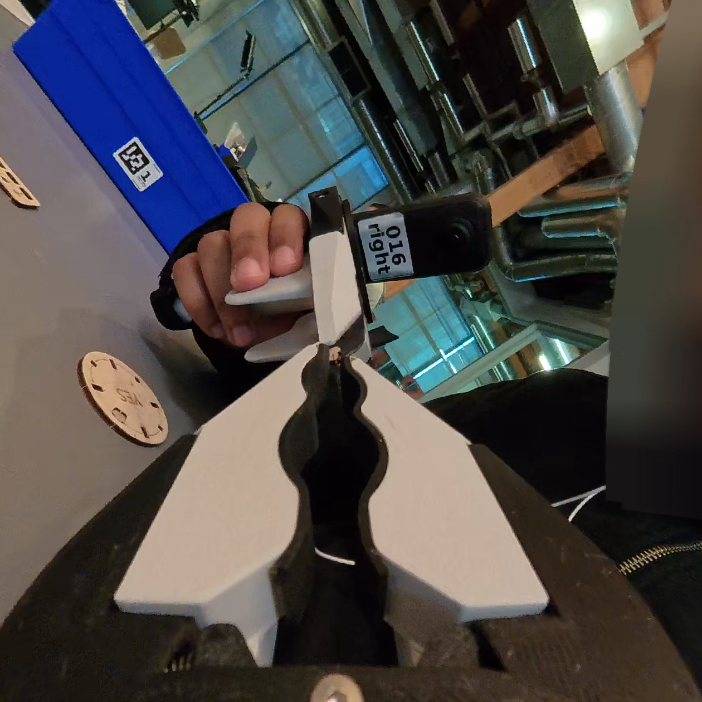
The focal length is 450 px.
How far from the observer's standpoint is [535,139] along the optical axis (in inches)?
147.43

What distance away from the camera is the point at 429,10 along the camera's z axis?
14.166 feet

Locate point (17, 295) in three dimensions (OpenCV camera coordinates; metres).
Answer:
(-0.142, -0.022, 0.192)

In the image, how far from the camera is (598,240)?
130.40 inches

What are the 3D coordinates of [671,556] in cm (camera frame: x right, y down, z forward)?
(17.2, 11.2, 23.4)

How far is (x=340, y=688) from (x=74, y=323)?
0.22 m

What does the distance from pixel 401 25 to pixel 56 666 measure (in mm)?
5259

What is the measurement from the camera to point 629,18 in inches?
95.88

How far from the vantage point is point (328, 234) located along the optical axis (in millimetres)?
198

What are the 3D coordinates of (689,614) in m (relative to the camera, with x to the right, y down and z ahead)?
(0.164, 0.130, 0.208)

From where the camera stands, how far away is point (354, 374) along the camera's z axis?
121 millimetres

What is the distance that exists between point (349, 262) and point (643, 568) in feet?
0.73

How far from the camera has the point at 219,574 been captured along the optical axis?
0.06 meters

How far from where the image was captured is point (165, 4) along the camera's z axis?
4.20 meters

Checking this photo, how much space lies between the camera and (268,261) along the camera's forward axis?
21.2 cm
